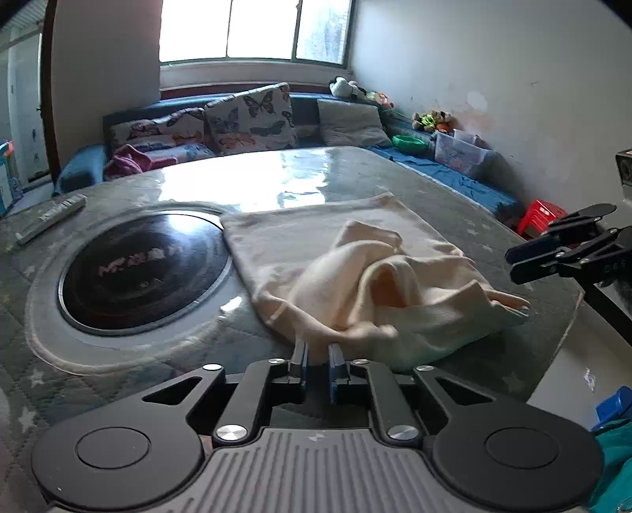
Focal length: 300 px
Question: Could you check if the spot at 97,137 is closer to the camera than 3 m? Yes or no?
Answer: Yes

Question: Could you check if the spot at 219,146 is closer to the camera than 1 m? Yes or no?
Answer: No

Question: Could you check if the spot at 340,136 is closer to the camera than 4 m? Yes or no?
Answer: Yes

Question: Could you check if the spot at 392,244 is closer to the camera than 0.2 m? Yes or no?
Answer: No

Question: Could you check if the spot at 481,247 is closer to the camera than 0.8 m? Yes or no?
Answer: Yes

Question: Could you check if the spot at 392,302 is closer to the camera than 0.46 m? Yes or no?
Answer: Yes

